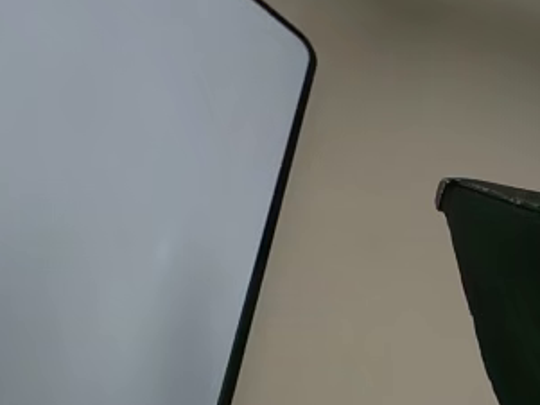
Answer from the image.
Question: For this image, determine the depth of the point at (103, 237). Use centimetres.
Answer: Approximately 20.8 cm.

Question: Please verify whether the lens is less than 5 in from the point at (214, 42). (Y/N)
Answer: N

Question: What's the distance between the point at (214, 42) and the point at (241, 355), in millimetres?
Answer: Roughly 127 mm in a straight line.

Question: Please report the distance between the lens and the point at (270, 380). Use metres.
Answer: 0.227 m or so.

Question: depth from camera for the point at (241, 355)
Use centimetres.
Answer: I'd estimate 22.6 cm.

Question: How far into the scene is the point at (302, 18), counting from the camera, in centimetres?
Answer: It's about 35.8 cm away.

